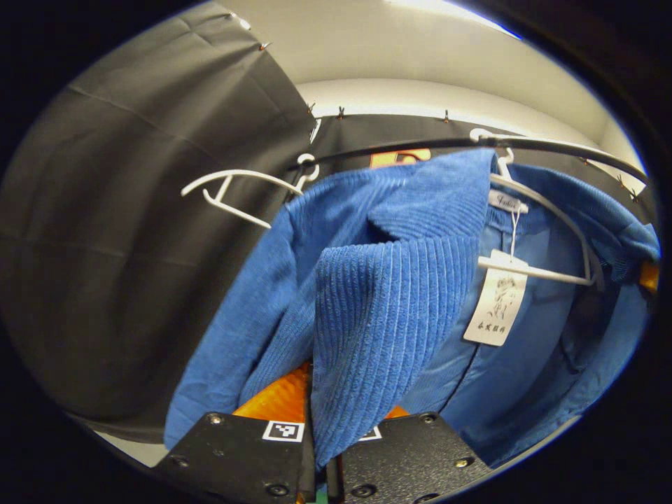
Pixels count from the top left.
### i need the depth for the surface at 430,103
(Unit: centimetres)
130.5 cm

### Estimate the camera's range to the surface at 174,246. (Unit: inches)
20.1 in

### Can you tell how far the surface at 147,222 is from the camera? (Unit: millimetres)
414 mm

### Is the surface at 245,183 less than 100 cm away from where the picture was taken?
yes

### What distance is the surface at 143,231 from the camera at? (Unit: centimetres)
40.7 cm

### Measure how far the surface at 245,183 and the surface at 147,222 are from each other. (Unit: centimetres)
37.8 cm

